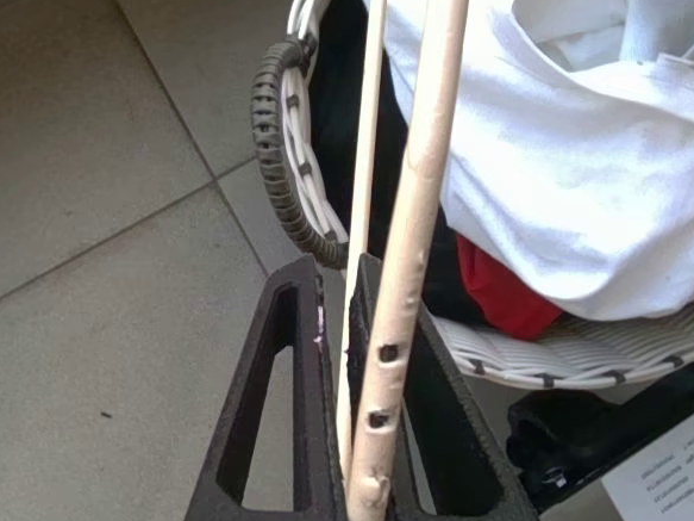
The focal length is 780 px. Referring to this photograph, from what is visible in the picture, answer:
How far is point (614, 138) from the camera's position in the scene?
0.427 m

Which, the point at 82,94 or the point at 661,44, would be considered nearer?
the point at 661,44

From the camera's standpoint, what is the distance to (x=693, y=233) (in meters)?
0.427

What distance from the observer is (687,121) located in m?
0.406

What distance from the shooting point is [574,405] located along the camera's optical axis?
27.97 inches

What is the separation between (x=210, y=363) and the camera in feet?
2.543

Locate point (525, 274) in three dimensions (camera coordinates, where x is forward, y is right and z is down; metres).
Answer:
(0.457, 0.101, 0.009)

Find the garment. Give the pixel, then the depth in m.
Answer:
(646,148), 0.422 m

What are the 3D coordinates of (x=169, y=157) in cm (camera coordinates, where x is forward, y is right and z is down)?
(78.1, -18.2, -10.3)

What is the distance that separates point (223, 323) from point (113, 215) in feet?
0.510

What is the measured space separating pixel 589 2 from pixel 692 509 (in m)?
0.382

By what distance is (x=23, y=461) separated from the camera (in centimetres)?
73.4

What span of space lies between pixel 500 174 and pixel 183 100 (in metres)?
0.439

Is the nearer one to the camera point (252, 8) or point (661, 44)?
point (661, 44)

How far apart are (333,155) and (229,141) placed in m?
0.313

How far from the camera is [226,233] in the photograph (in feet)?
2.586

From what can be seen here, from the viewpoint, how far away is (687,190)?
419mm
